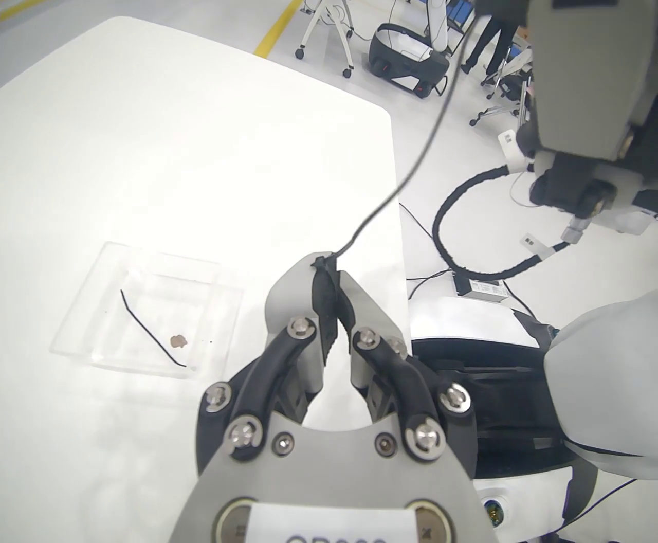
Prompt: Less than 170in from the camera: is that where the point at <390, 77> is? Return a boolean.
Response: true

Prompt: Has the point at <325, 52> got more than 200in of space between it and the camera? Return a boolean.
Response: false

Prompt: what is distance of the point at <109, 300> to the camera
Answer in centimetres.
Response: approximately 21.0cm

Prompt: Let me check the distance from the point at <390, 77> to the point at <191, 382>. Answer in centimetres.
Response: approximately 268.5cm

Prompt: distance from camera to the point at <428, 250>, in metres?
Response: approximately 1.354m

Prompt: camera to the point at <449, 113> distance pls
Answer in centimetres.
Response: approximately 227.5cm

